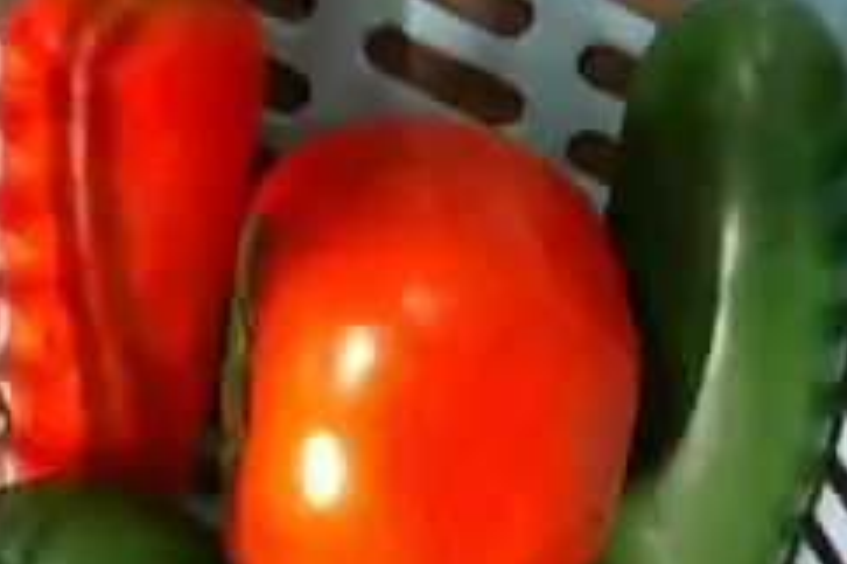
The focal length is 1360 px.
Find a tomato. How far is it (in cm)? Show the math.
Location: (442, 352)
Edge pixels: (247, 381), (635, 395)
Apparent size = √((635 − 247)² + (395 − 381)²) = 388 px
Physical size ≈ 6.2 cm
Depth = focal length × physical size / apparent size = 1360 × 6.2 / 388 = 21.7 cm
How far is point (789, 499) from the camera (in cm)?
25.5
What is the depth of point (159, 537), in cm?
23.1
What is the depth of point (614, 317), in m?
0.221
